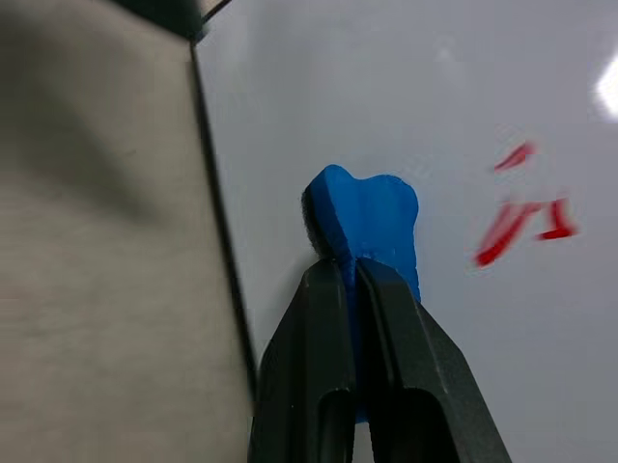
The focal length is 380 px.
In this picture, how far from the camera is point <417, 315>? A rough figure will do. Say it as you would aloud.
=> Seven centimetres.
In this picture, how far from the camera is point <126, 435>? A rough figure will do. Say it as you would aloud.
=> Eleven centimetres.
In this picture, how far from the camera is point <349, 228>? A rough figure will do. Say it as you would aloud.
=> Ten centimetres.
